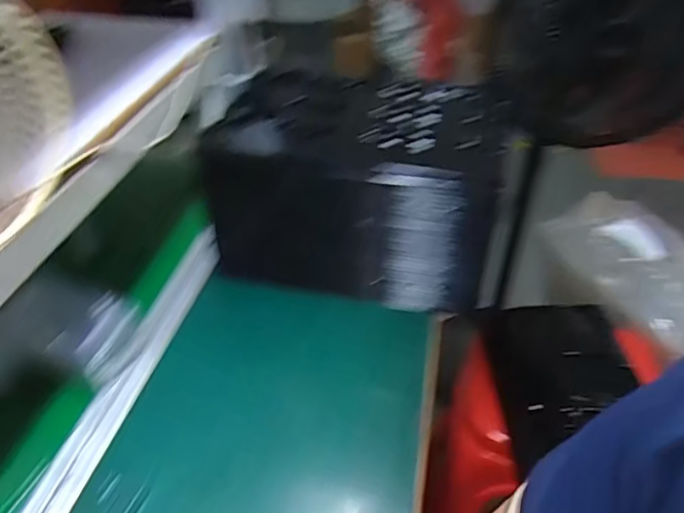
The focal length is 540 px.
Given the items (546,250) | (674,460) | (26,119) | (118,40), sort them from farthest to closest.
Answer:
(546,250)
(118,40)
(26,119)
(674,460)

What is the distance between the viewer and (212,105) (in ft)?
2.53

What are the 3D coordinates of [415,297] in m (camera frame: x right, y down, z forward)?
(0.088, 0.049, 0.648)

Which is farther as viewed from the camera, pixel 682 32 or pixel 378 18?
pixel 378 18

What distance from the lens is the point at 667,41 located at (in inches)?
29.27

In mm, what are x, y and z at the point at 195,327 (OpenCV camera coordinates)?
(-177, 85, 655)

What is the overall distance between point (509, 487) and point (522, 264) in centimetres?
47.5

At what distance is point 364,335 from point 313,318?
6.7 centimetres

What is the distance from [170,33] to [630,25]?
0.63 meters

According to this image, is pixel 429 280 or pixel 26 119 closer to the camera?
pixel 26 119

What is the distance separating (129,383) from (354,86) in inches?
18.11

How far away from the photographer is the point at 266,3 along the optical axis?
28.47 inches

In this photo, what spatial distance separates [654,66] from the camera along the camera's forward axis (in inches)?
30.95

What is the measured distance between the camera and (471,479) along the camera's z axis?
0.85 m

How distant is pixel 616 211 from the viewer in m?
1.01

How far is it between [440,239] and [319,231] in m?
0.17

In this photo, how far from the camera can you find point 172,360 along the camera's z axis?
63.6cm

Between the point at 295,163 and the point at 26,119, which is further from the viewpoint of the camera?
the point at 295,163

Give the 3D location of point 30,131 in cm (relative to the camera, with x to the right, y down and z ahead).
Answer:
(-23.4, -9.4, 40.8)

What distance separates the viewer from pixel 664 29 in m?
0.72

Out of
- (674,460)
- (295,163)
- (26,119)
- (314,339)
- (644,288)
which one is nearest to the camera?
(674,460)

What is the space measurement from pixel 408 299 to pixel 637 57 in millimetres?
486

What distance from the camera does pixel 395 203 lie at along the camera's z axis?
567 millimetres
